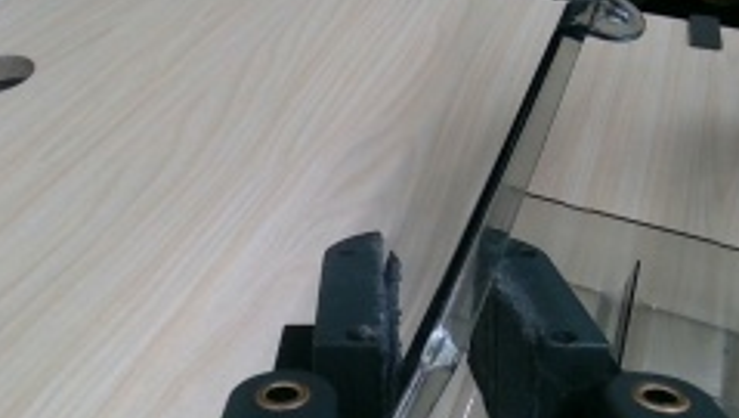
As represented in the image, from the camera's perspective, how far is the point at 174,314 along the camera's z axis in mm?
298

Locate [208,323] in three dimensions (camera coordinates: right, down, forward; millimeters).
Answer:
(-71, 51, 294)

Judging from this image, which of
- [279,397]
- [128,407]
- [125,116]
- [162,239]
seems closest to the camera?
[279,397]

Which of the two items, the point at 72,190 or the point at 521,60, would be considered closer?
the point at 72,190

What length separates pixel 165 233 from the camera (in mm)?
336

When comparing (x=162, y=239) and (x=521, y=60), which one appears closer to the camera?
(x=162, y=239)

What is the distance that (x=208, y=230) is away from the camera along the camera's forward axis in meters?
0.34

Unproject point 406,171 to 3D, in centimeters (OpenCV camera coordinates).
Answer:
(2.0, -2.0, 37.2)

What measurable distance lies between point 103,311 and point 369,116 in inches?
7.61

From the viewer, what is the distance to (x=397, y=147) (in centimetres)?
38.7

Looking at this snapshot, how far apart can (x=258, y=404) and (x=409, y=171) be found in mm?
309

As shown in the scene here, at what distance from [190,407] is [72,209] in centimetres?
14.4

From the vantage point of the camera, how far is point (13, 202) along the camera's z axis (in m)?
0.35

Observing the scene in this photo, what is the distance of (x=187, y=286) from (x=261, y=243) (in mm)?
42

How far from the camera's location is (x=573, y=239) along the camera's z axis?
0.29 m

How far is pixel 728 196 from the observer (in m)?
0.36

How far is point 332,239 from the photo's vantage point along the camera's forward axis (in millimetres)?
333

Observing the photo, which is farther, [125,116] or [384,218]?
[125,116]

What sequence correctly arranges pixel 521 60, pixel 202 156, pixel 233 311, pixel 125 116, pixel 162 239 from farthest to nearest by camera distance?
1. pixel 521 60
2. pixel 125 116
3. pixel 202 156
4. pixel 162 239
5. pixel 233 311

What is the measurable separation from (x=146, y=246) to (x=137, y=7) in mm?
264

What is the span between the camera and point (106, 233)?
33.6 centimetres

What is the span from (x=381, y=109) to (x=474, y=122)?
57 millimetres

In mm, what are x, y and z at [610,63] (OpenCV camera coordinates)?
(162, -97, 456)
